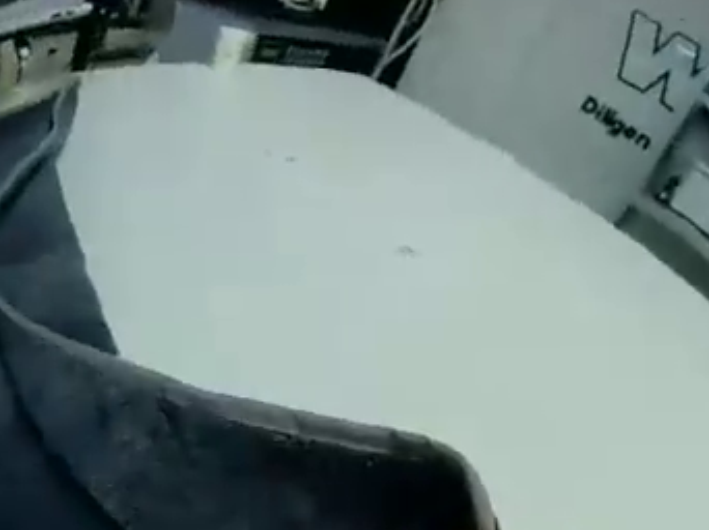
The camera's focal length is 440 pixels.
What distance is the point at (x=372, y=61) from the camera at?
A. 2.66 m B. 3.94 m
A. 2.66 m
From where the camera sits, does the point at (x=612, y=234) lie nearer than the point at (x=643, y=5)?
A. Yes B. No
A. Yes
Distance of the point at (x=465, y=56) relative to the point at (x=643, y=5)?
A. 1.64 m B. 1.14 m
B. 1.14 m
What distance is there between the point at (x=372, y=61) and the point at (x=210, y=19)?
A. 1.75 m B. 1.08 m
B. 1.08 m
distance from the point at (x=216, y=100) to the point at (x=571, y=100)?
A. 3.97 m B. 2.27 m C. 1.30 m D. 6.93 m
B. 2.27 m
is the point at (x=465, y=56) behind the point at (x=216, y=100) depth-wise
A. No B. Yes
B. Yes
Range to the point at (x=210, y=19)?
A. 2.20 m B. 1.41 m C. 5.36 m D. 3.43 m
A. 2.20 m
